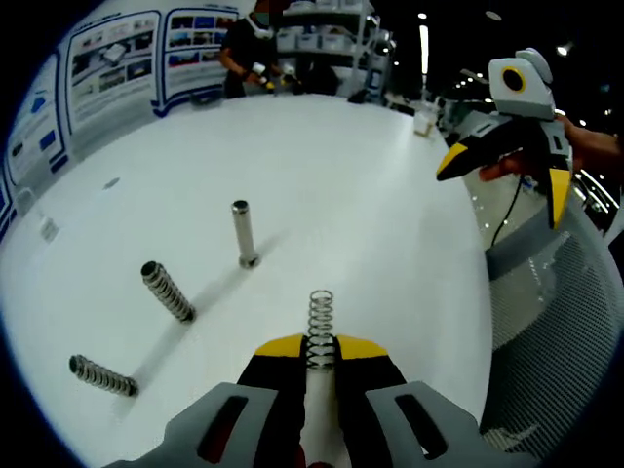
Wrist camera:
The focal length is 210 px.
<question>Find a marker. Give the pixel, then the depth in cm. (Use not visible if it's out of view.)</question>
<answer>not visible</answer>
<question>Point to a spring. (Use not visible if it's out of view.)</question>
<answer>(320, 319)</answer>
